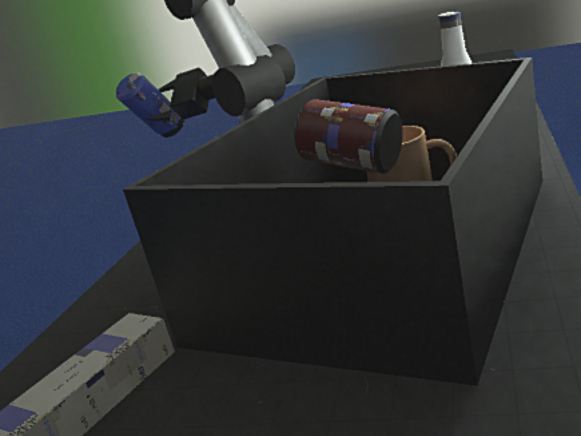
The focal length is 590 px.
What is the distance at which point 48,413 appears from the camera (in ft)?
1.662

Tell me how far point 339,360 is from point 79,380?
21.6cm

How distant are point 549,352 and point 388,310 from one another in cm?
13.8

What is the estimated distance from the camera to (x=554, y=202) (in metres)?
0.693

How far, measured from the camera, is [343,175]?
895 mm

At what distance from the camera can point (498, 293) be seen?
52.2 cm

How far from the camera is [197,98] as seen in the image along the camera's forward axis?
1.201 metres

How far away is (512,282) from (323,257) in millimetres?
215

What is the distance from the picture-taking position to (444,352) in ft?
1.499

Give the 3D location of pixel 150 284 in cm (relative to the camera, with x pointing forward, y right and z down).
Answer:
(76.1, -16.6, 7.8)

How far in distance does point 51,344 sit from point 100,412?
0.171 metres

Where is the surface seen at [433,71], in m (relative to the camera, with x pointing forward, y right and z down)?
(0.756, 0.190, -0.195)

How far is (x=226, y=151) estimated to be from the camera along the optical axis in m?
0.658

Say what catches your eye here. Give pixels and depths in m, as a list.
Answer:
- jar (147, 103): 1.239 m
- can (349, 135): 0.647 m
- box (46, 420): 0.505 m

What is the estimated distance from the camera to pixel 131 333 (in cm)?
58.3
